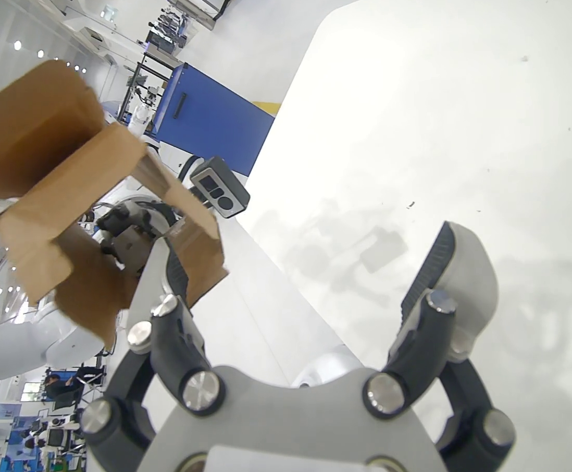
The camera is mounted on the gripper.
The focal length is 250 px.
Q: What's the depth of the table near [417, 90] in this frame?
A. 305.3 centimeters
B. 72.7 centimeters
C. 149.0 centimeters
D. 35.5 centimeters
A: D
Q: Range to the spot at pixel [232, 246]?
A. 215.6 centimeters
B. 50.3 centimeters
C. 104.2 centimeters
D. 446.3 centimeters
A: A
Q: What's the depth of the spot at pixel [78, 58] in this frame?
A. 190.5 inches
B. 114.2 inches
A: A
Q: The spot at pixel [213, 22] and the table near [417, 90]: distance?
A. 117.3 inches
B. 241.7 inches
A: B
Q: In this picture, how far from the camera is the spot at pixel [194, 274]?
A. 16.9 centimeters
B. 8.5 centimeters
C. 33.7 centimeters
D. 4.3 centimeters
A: A
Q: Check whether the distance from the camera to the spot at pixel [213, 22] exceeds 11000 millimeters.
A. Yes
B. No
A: B
